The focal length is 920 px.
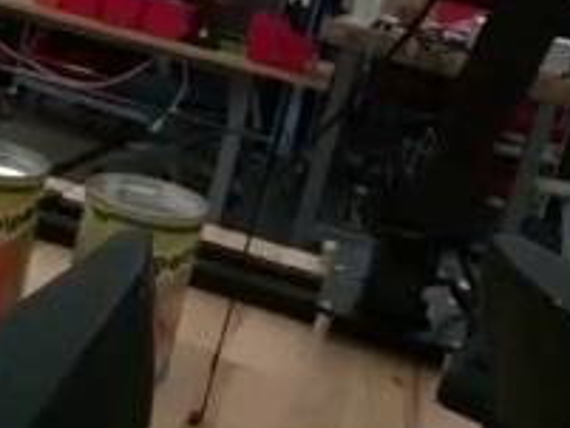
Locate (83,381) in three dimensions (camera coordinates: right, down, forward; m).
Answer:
(-0.016, 0.013, 0.074)

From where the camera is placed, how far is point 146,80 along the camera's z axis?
11.649 feet

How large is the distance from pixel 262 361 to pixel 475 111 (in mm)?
238

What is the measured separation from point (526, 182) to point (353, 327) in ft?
7.573

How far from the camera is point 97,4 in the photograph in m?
3.194

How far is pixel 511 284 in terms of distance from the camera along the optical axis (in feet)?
0.319

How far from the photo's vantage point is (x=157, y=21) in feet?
10.358

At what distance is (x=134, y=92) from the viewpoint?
357.0 cm

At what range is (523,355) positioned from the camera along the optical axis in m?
0.095

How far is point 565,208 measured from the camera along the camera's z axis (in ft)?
9.836

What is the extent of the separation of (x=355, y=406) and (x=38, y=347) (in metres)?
0.598

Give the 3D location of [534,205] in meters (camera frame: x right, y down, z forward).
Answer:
(0.824, -0.034, 3.092)

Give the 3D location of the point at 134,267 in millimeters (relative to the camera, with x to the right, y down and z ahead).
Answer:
(-15, 5, 93)

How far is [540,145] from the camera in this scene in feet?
9.487

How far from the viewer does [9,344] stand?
75 mm

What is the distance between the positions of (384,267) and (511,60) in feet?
0.732
